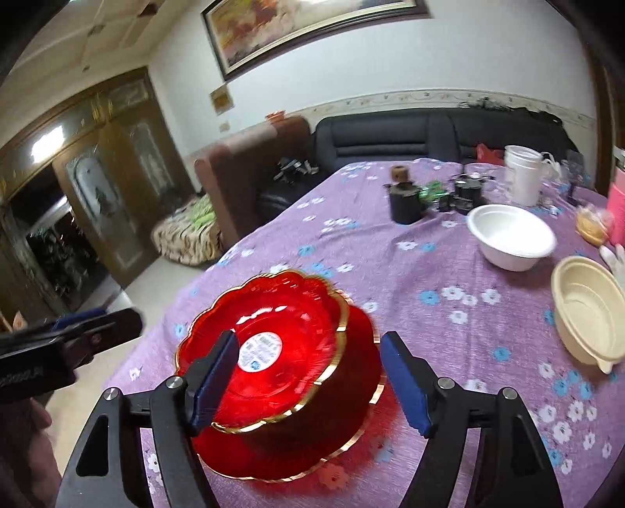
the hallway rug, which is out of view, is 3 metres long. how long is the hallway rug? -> 3 metres
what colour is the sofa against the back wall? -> black
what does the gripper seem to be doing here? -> it seems to be handling the scalloped dishes on the table.
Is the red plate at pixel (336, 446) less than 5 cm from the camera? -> No
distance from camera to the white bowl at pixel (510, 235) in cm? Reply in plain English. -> That's 25.2 cm.
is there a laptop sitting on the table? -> no, there's no laptop on the table.
